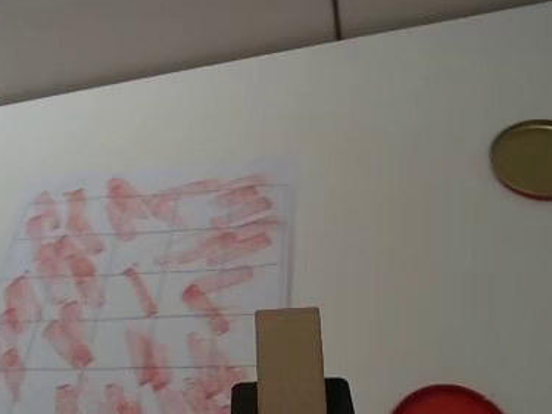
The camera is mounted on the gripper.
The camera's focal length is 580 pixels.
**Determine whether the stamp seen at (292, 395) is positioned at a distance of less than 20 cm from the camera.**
yes

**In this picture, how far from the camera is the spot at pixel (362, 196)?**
38.2 cm

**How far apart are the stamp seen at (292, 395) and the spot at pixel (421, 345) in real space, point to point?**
18.0 cm

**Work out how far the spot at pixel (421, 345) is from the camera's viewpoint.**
31.4 cm

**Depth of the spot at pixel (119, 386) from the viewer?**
32.7 cm

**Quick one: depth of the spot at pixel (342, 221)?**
37.2 cm

